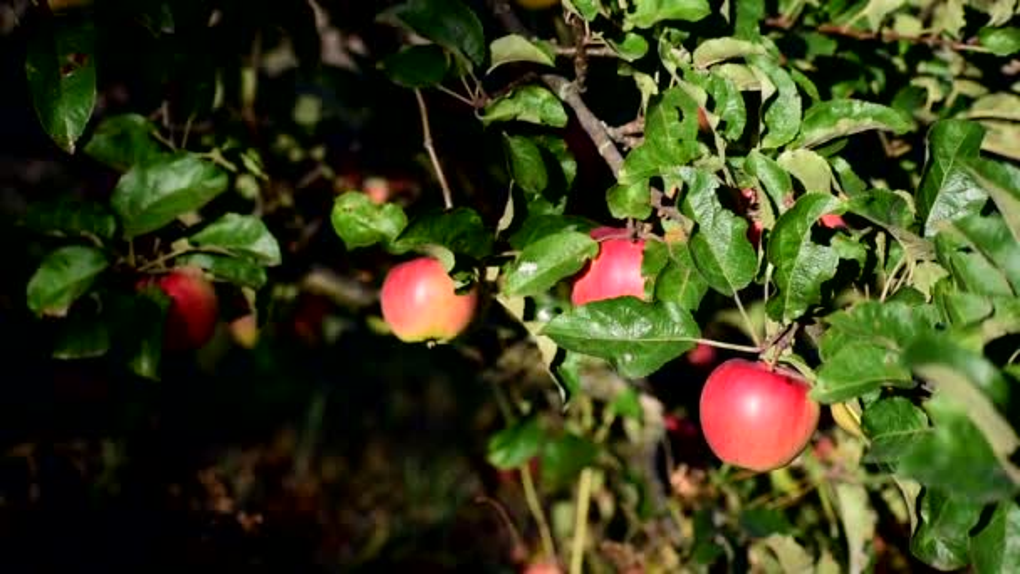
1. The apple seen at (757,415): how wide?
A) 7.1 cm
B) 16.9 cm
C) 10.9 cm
A
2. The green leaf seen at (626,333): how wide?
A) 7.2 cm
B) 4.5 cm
B
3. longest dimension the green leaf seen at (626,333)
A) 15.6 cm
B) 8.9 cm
B
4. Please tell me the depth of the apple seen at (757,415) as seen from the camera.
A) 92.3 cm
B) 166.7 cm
A
